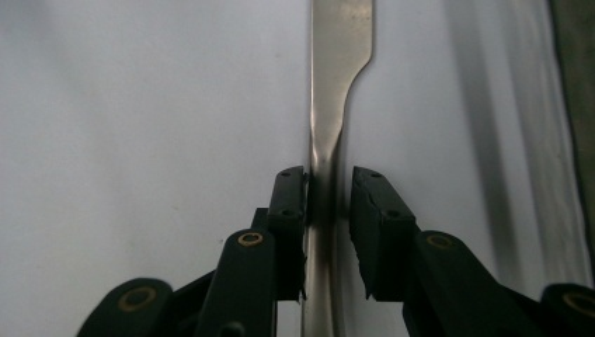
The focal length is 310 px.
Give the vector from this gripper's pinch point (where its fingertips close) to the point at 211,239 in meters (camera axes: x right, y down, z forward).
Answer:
(-0.042, 0.021, 0.006)

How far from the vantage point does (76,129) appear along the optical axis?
0.382 feet

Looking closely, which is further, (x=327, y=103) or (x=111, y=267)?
(x=111, y=267)

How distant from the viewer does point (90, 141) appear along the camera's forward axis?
4.59 inches

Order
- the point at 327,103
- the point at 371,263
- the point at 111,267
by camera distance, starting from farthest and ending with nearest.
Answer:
1. the point at 111,267
2. the point at 327,103
3. the point at 371,263

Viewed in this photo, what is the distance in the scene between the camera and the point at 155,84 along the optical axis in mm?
112

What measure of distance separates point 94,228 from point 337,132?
0.10 m

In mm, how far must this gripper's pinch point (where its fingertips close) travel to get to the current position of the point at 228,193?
35

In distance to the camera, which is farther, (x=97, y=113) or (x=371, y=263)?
(x=97, y=113)

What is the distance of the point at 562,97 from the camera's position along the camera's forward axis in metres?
0.10

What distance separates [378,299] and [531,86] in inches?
3.55

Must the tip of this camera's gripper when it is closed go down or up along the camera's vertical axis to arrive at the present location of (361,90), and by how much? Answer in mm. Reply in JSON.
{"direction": "up", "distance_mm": 34}

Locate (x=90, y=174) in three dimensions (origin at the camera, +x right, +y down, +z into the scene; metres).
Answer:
(-0.081, 0.002, 0.118)

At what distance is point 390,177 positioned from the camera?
0.11 metres

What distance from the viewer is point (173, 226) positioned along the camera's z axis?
0.389 feet

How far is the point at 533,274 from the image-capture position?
11.1cm

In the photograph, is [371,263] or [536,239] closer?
[371,263]

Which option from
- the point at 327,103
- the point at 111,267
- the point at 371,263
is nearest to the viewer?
the point at 371,263

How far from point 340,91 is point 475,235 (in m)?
0.07

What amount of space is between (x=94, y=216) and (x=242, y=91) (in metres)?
0.08

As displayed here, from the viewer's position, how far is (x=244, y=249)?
6.4 centimetres

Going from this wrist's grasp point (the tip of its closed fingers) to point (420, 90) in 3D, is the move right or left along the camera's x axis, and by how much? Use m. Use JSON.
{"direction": "right", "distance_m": 0.034}

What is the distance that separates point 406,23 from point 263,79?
0.175 ft

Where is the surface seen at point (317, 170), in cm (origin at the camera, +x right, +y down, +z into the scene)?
(0.6, 0.1, 9.3)

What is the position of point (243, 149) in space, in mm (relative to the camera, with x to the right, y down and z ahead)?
(-20, -7, 113)

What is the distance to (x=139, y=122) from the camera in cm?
11.5

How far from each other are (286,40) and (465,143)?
0.07m
